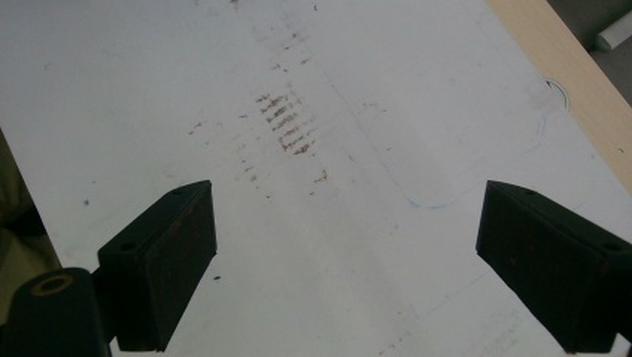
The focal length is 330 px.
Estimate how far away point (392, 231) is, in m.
0.307
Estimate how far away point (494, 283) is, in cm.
30.3
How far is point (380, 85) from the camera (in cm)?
33.5
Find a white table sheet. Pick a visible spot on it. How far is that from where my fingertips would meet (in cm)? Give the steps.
Where the fingertips would meet: pixel (341, 196), depth ~ 11.2 cm
White table sheet: pixel (336, 89), depth ~ 33.1 cm
Forward = object depth - fingertip depth = 33.1 - 11.2 = 21.9 cm
Right of the fingertips ~ 1.2 cm
Down from the fingertips ~ -9.7 cm
Straight-line distance = sqrt(forward**2 + right**2 + down**2) = sqrt(21.9**2 + 1.2**2 + (-9.7)**2) = 24.0 cm
